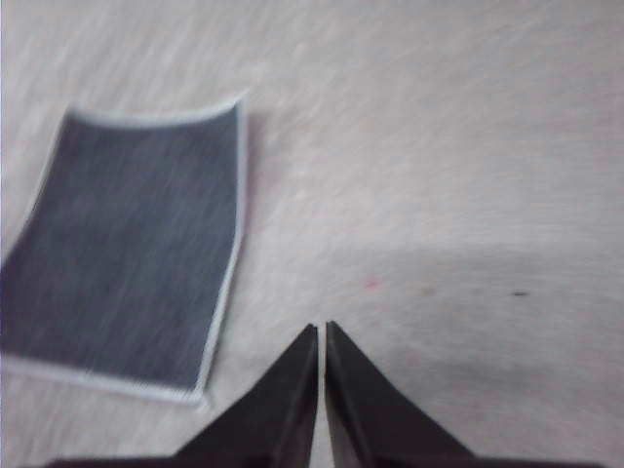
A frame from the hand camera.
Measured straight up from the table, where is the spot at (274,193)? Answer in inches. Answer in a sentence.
The spot at (274,193) is 0.0 inches above the table.
